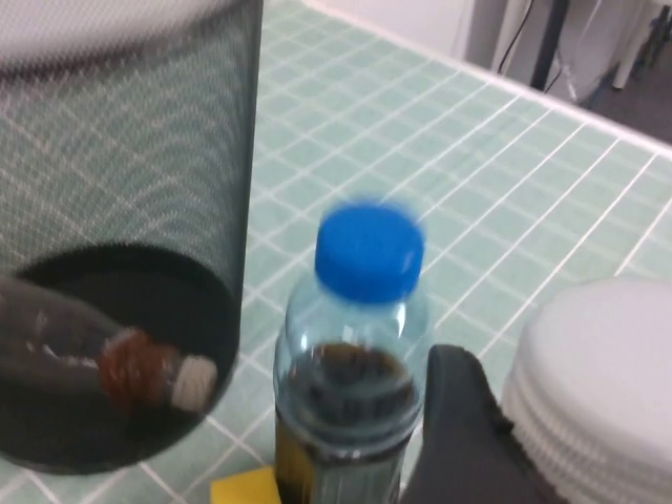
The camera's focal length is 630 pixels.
> camera distance: the spot at pixel (667, 60) less than the spot at pixel (453, 471)? Return a boolean.
False
> Is the spot at pixel (333, 237) or the spot at pixel (504, 481) the nearer one? Answer in a sentence.
It looks like the spot at pixel (504, 481) is nearer.
> Let me know the depth of the spot at pixel (473, 415). Answer in a sentence.
It's about 8.4cm away.
> How distant is the spot at pixel (504, 481) from the spot at pixel (462, 135)? Answer in a sentence.
That's roughly 57.9cm.
> From the spot at pixel (473, 415), how far is the spot at pixel (667, 60)? Tell me briefly.
approx 283.2cm
> The spot at pixel (410, 164) is how far from the camera? Tell me briefly.
Estimated at 58.2cm.
> I need to know if the spot at pixel (462, 135) is closer than 100cm to the camera. Return a boolean.
True
